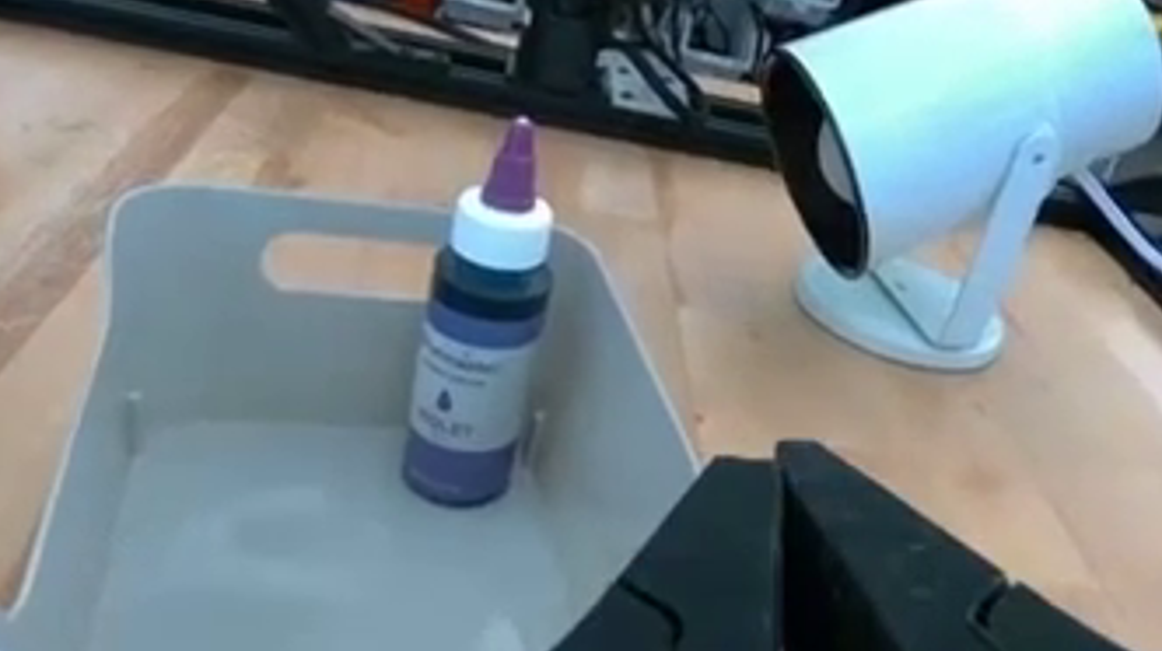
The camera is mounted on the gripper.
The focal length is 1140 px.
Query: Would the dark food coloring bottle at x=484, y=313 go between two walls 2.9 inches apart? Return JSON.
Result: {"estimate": true}
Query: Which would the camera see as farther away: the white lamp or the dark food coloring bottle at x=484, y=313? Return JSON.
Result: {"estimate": "white lamp"}
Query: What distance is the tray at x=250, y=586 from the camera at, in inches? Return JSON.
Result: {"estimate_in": 11.9}
